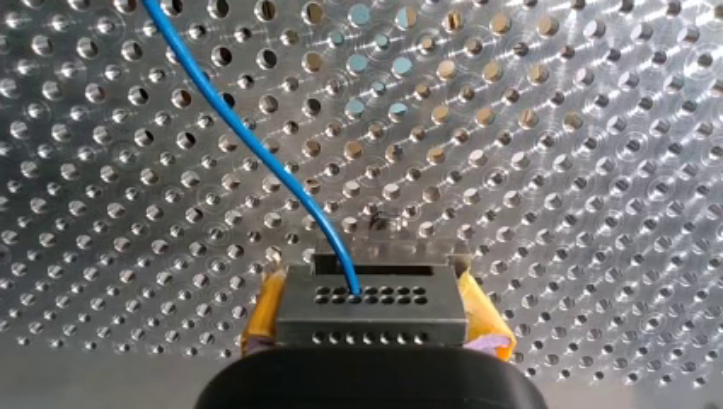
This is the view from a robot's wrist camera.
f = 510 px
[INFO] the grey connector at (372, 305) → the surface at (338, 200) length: 14.9 centimetres
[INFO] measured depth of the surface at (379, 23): 22.1 centimetres
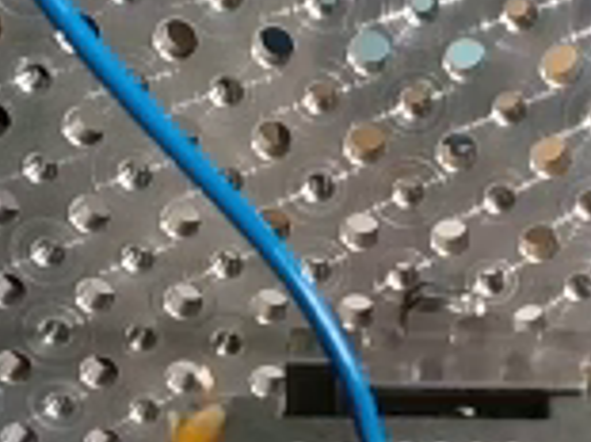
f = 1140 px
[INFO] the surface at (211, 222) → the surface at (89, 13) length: 5.1 centimetres
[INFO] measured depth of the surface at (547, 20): 23.4 centimetres
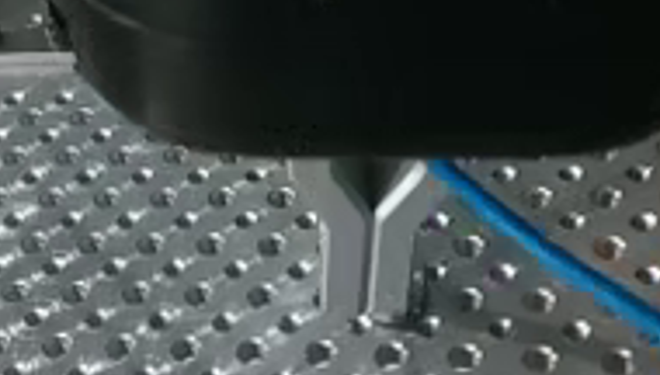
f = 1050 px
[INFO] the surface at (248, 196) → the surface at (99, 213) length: 5.0 centimetres
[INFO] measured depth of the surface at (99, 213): 34.6 centimetres
